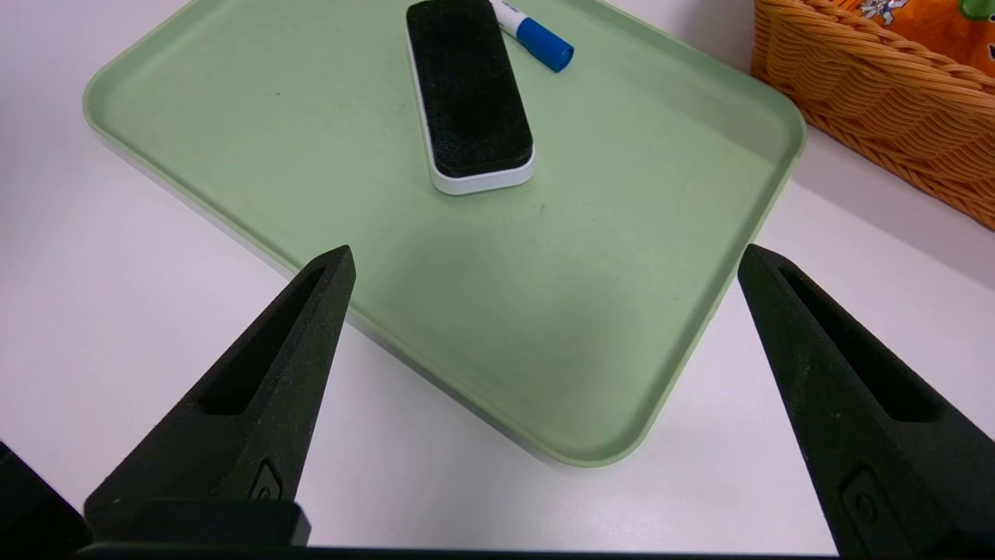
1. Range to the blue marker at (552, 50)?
It's about 12.6 inches away.
